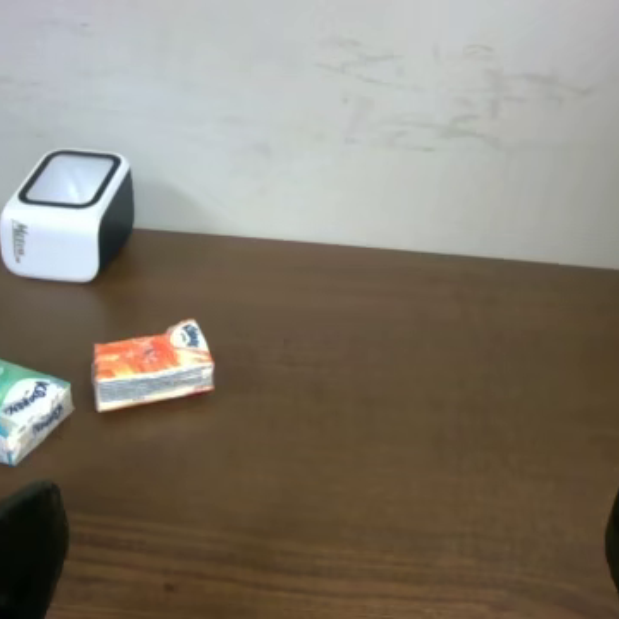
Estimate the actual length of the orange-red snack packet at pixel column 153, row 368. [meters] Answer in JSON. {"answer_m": 0.073}
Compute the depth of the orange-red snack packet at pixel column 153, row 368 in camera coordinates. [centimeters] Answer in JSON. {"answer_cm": 35.6}
